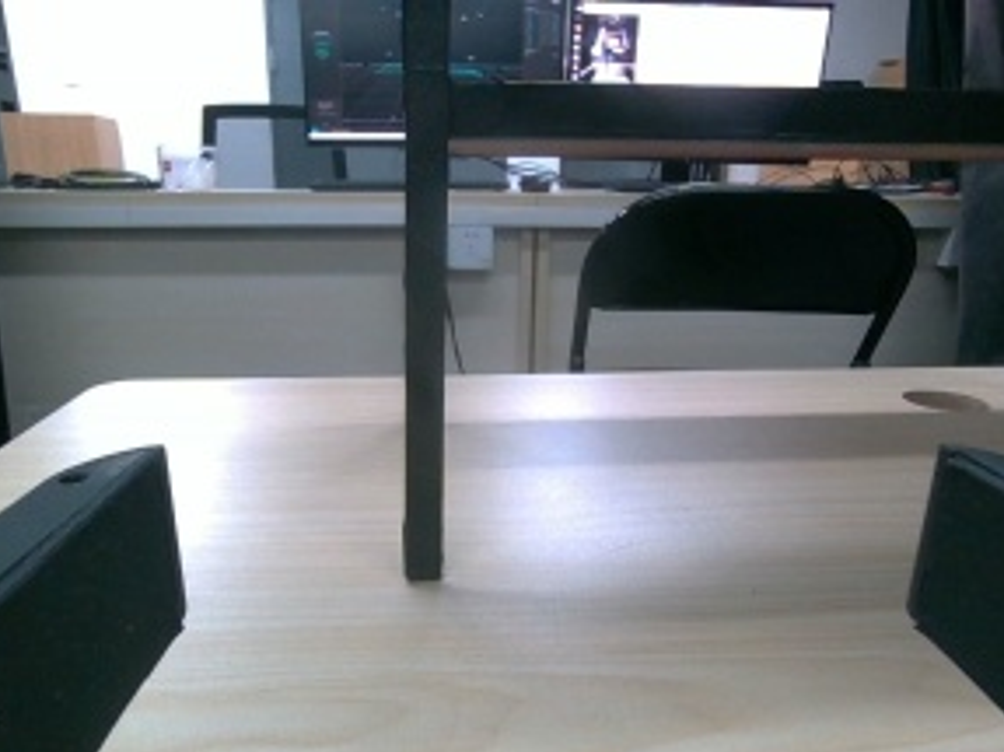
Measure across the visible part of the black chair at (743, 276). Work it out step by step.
Actual size ≈ 42.9 cm
Edge pixels: (581, 278), (910, 274)
Size in pixels = √((910 − 581)² + (278 − 274)²) = 329 px
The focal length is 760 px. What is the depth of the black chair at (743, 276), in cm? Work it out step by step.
Distance = focal length × actual size ÷ size in pixels = 760 × 42.9 ÷ 329 = 99.1 cm
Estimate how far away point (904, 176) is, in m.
1.827
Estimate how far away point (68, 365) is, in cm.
137.1
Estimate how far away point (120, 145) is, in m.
3.570
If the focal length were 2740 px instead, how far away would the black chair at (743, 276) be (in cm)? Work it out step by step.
Distance = focal length × actual size ÷ size in pixels = 2740 × 42.9 ÷ 329 = 357.3 cm
